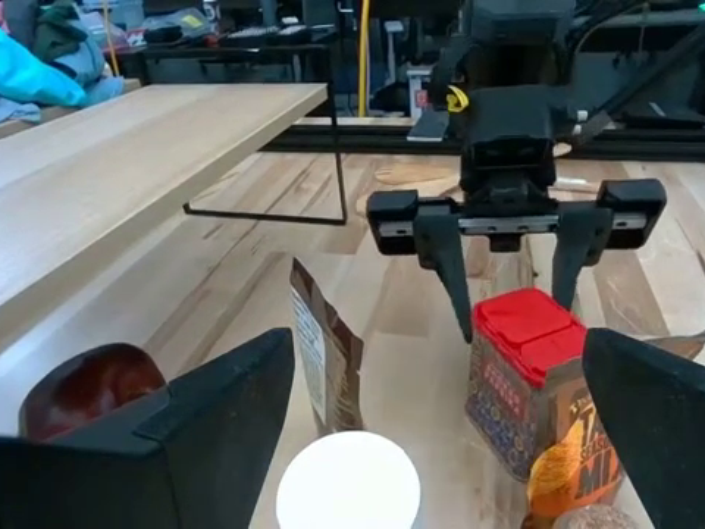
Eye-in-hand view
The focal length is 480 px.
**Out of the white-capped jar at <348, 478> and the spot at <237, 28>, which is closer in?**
The white-capped jar at <348, 478> is closer to the camera.

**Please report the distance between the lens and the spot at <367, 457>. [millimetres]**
The camera is 154 millimetres from the spot at <367, 457>.

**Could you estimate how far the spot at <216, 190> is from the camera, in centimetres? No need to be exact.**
I'd estimate 63 centimetres.

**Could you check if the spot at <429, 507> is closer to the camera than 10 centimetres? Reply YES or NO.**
NO.

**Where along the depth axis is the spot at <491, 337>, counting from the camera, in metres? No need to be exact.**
It's about 0.24 metres away.

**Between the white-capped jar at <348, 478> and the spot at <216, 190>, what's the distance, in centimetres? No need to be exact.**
Around 54 centimetres.

